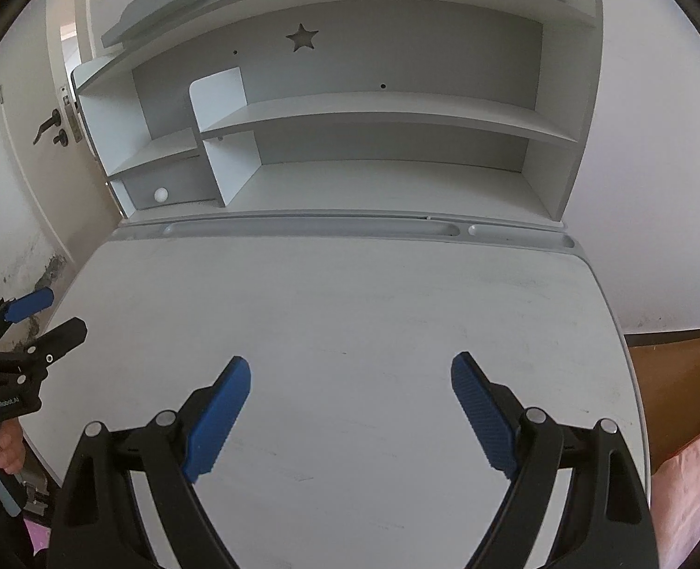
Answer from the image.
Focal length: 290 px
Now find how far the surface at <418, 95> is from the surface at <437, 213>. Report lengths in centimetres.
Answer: 18.5 centimetres.
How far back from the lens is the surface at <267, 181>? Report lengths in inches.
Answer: 16.8 inches.
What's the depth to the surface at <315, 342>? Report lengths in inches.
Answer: 8.9 inches.
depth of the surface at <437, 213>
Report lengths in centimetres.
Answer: 33.1 centimetres.
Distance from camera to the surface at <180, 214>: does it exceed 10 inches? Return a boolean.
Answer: True
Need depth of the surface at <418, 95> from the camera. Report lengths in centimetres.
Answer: 33.5 centimetres.
